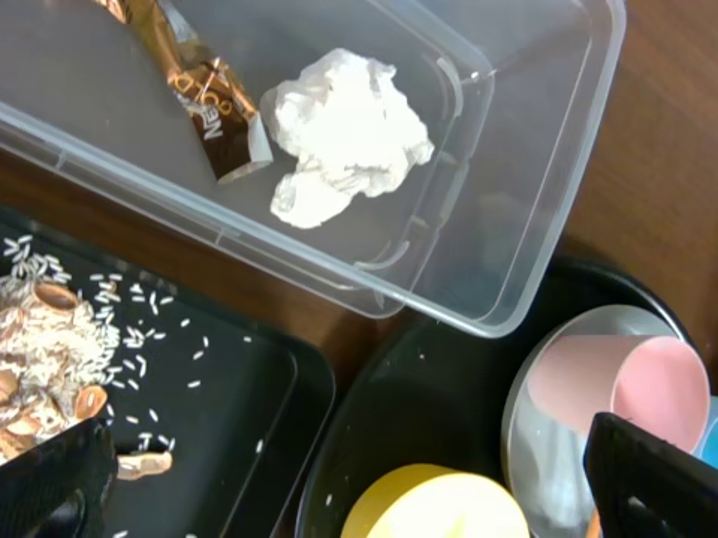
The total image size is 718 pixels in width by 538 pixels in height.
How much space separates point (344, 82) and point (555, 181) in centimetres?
11.5

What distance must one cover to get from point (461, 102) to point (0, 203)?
0.27 m

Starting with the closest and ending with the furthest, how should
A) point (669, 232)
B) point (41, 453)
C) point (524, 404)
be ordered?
point (41, 453), point (524, 404), point (669, 232)

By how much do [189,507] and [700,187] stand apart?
470mm

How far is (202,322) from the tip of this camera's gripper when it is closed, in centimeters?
19.1

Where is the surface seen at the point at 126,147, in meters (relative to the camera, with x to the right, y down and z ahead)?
(-0.121, -0.064, 0.251)

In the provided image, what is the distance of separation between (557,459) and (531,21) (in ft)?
0.97

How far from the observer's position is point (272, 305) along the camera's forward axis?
11.14 inches

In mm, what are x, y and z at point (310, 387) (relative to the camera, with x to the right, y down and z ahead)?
(-29, 70, 286)

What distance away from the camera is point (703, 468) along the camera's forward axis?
70 mm

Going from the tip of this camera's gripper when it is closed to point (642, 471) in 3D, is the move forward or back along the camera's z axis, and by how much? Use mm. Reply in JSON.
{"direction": "back", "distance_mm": 17}

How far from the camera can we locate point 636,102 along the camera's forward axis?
1.294 feet

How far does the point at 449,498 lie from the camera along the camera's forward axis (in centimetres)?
27.2

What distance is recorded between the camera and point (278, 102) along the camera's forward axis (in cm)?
25.2

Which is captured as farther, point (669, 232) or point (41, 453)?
point (669, 232)

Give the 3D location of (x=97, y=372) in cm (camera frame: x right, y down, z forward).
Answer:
(-13.3, 5.3, 24.5)

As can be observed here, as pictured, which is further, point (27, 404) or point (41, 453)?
point (27, 404)

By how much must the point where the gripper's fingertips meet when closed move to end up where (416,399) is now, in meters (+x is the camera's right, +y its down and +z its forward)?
(0.039, 0.051, 0.222)

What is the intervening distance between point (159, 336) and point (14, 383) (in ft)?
0.22

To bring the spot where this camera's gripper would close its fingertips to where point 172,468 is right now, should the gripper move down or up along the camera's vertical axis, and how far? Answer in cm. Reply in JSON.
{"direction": "down", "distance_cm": 7.5}

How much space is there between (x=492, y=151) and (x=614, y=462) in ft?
0.77

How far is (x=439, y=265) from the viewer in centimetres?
29.3

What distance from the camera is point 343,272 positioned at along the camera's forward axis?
0.20m

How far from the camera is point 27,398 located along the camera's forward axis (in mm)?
226

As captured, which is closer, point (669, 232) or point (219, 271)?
point (219, 271)

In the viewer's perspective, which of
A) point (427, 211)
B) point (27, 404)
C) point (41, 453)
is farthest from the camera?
point (427, 211)

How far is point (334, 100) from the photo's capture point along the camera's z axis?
0.24 metres
